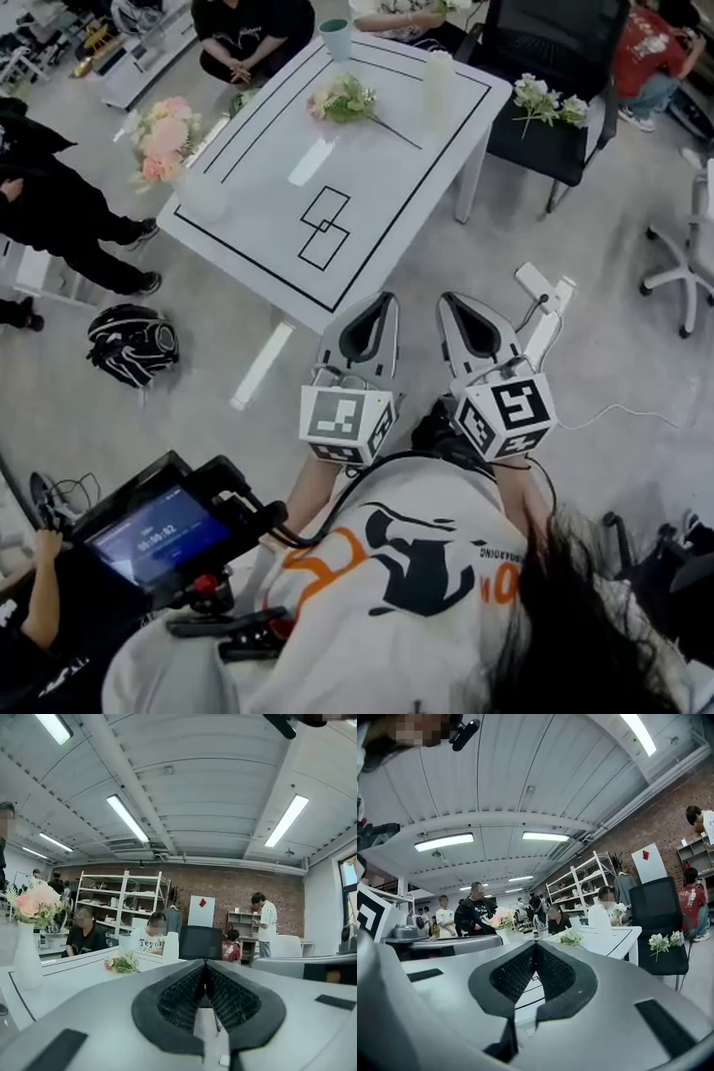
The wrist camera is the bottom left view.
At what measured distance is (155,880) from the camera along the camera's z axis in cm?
297.7

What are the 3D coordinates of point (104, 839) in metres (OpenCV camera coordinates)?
(-2.088, -1.462, 3.250)

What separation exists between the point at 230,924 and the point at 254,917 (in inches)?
25.11

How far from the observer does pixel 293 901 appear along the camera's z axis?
2.490 metres

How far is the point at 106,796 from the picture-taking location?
1.868 metres

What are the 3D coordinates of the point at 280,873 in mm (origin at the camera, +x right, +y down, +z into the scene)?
(2791, -562, 2737)

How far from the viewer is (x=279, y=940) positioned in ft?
3.467

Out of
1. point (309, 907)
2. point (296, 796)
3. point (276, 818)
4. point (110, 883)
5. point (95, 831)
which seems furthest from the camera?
point (110, 883)

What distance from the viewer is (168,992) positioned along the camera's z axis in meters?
0.080

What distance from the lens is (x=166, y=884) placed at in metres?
3.340

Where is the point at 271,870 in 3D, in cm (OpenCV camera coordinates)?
(238.9, -61.2, 267.1)

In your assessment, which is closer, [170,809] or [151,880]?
[170,809]

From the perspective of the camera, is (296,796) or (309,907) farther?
(309,907)

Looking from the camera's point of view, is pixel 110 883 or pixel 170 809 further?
pixel 110 883

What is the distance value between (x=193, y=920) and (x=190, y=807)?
2.131m

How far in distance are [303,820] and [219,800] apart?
153.5cm

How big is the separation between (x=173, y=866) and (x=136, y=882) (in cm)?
112.2

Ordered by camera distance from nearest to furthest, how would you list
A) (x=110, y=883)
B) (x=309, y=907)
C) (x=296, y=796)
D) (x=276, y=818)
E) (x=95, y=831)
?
(x=296, y=796) → (x=276, y=818) → (x=309, y=907) → (x=95, y=831) → (x=110, y=883)

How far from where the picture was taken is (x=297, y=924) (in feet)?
7.628

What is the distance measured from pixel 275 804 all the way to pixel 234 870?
1.945 m

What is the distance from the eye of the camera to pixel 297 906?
241.5 centimetres

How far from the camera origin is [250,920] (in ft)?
8.814

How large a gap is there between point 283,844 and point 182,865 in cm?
262.6
